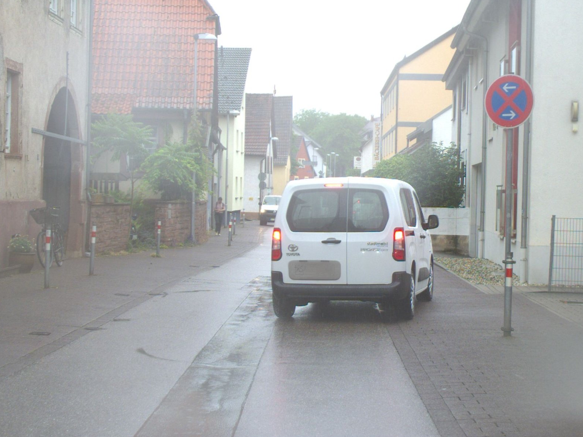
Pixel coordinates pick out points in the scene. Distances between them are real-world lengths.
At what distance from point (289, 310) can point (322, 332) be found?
643mm

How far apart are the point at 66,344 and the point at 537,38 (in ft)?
48.8

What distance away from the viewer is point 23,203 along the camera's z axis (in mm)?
22239

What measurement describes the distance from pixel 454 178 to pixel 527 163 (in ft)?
44.6

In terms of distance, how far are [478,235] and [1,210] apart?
822 inches

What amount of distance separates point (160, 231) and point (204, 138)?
3.37 meters

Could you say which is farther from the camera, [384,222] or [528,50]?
[528,50]

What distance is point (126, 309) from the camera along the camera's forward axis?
1651 cm

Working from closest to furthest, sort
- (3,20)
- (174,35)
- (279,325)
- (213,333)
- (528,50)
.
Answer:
(213,333)
(279,325)
(3,20)
(528,50)
(174,35)

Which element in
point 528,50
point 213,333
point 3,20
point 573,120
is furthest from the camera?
point 528,50

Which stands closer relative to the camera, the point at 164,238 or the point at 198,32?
the point at 164,238

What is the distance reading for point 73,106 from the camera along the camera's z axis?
2873 cm

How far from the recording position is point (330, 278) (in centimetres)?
1541

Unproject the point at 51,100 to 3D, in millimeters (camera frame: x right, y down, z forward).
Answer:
(-4683, -2295, 24678)

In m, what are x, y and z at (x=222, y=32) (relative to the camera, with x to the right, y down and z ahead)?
(-2.28, -6.10, 41.72)

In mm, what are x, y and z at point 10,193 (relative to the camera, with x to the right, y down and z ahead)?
(-4843, -422, 21820)

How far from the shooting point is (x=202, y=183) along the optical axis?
124ft

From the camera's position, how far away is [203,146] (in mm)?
38308

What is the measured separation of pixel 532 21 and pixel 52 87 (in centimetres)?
989

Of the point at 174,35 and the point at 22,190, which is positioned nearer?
the point at 22,190

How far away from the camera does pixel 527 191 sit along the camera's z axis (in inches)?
994

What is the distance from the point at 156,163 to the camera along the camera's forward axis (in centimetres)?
3962

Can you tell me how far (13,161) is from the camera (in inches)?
862
